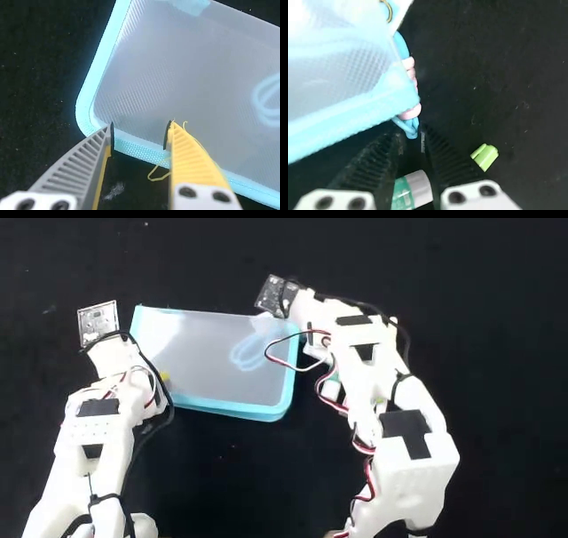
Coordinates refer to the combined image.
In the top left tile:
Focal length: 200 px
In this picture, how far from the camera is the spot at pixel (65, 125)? 15.0 centimeters or so.
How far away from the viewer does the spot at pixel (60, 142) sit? It's 14.9 centimeters away.
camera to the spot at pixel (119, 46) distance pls I'd estimate 15.6 centimeters.
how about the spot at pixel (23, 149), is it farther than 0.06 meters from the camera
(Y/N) Y
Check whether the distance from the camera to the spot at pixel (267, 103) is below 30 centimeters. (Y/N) Y
